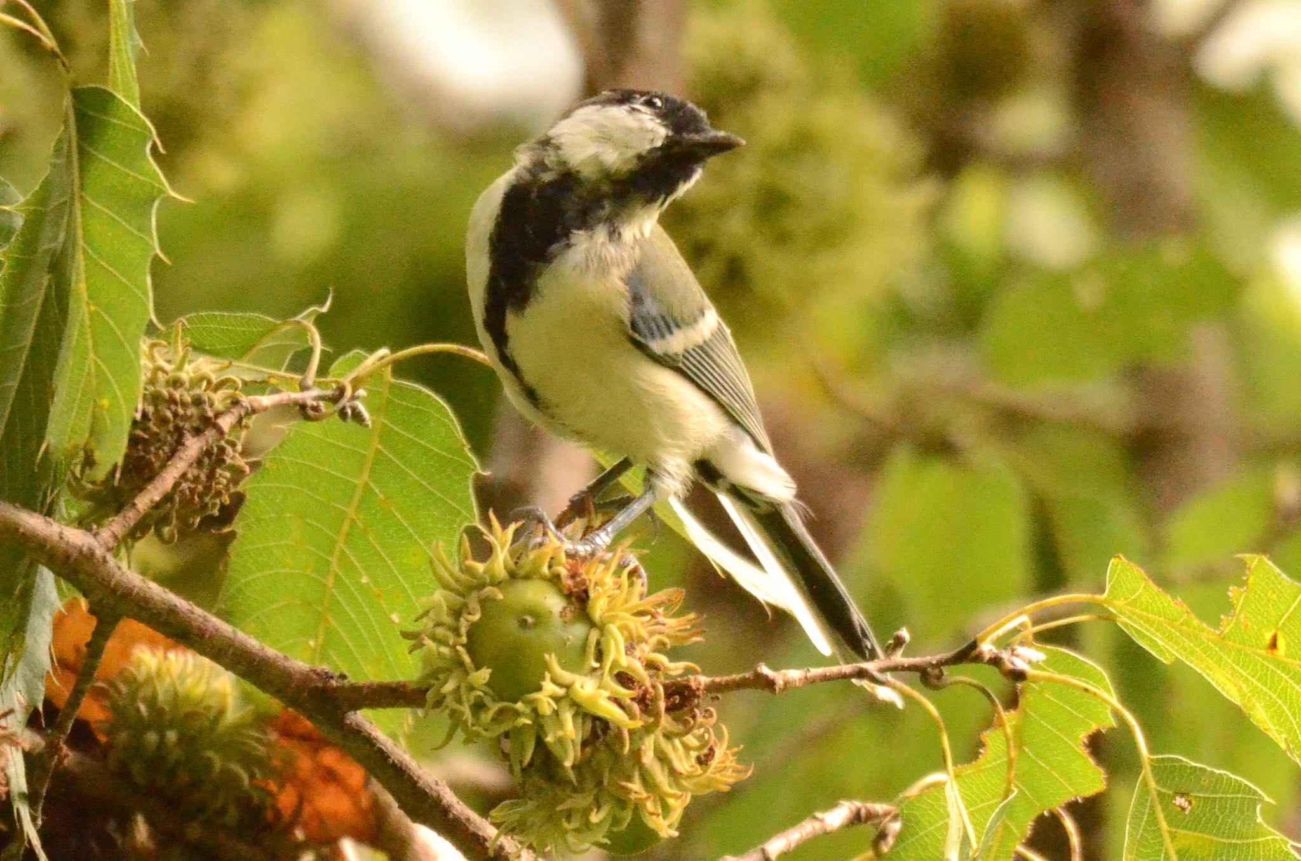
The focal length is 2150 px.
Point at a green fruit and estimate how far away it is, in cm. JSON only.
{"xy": [527, 636], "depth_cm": 39.3}
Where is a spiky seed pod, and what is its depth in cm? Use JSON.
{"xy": [164, 432], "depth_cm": 40.4}
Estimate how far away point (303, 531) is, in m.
0.45
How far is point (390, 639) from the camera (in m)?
0.45
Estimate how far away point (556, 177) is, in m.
0.50
